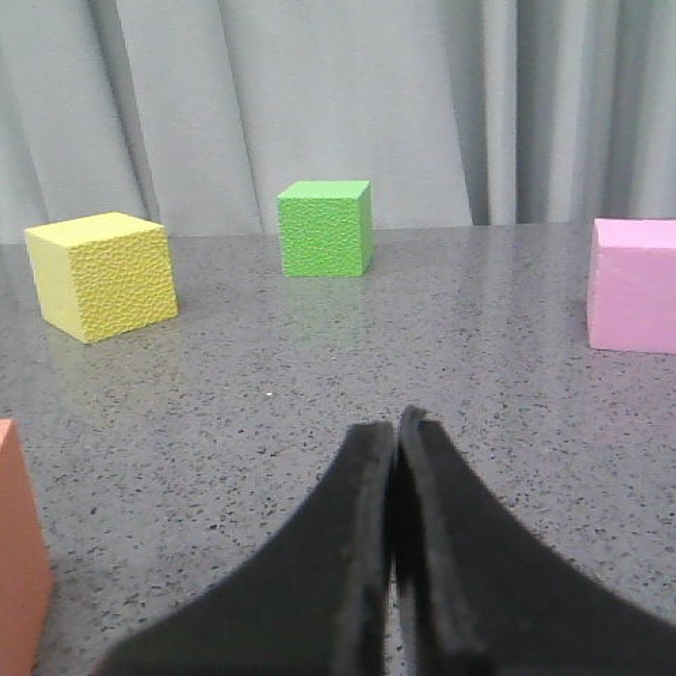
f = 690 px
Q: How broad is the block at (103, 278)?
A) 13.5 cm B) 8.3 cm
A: B) 8.3 cm
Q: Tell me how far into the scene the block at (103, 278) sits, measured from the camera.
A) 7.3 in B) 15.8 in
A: B) 15.8 in
